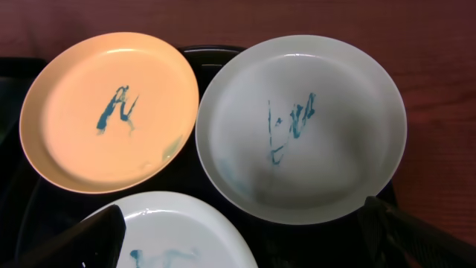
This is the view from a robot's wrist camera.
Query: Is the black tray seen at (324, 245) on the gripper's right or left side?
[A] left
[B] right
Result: B
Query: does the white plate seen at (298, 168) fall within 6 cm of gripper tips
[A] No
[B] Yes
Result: A
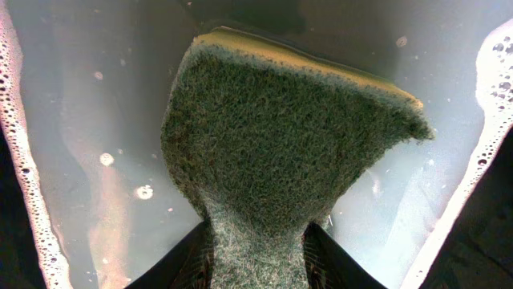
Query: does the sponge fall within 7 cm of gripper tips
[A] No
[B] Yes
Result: B
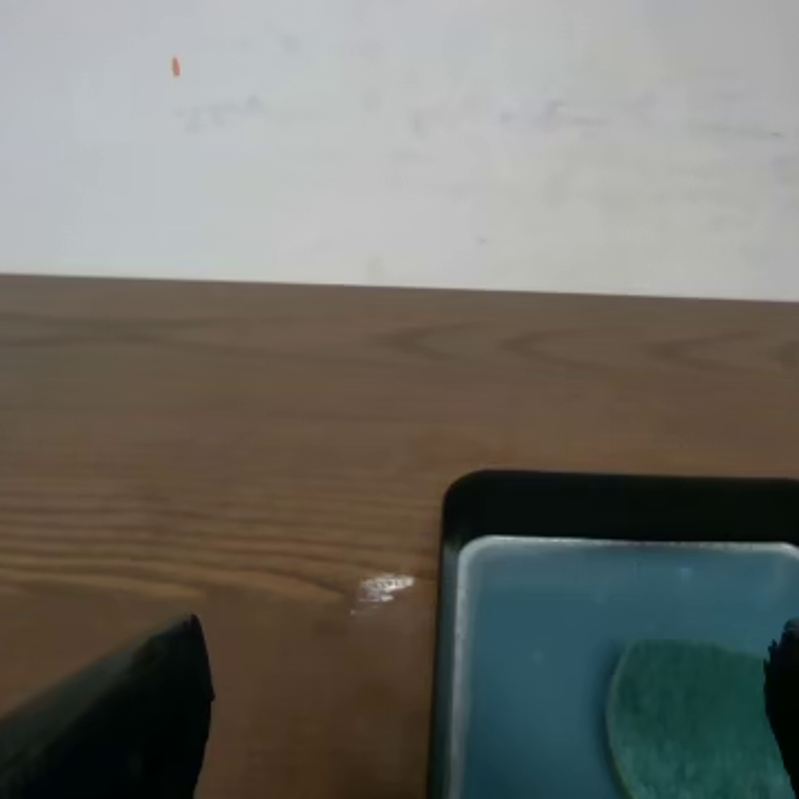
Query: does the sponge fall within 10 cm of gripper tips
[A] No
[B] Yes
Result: A
